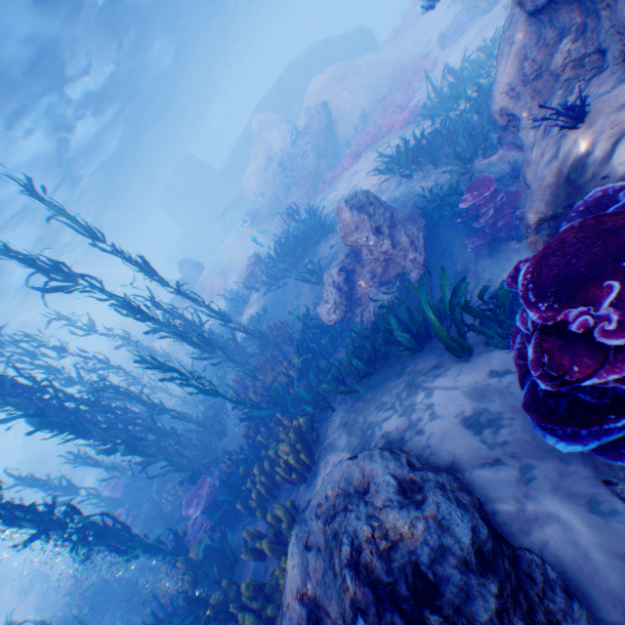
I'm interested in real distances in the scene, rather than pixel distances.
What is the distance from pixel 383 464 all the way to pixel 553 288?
7.81ft

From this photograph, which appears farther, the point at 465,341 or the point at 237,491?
the point at 237,491

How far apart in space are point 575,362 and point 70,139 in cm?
2424

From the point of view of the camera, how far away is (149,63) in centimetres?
2050

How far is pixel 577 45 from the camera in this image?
4457 millimetres

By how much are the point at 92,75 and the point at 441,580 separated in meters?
23.0

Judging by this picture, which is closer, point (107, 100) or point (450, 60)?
point (450, 60)

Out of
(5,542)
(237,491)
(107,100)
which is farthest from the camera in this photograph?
(5,542)

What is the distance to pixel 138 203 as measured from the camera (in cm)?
4144

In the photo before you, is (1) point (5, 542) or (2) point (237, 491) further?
(1) point (5, 542)

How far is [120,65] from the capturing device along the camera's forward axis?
17609 mm

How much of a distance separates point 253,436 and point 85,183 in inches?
970

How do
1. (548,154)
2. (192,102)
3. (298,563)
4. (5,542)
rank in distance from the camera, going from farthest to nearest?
(192,102) → (5,542) → (548,154) → (298,563)

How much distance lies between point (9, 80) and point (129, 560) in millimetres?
16510

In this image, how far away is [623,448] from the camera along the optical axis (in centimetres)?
210

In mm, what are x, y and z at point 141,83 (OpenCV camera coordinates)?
(-11569, -15458, 21094)

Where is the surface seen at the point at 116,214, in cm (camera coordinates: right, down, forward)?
(-2226, -1116, 3553)

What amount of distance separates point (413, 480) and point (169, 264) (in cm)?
4795

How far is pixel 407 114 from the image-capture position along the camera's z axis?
13367mm

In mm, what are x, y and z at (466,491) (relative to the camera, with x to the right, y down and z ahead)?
(1388, 1617, 2820)

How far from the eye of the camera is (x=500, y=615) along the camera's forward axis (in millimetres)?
2191

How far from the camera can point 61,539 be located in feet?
18.6

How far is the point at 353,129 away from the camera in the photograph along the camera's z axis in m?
19.8
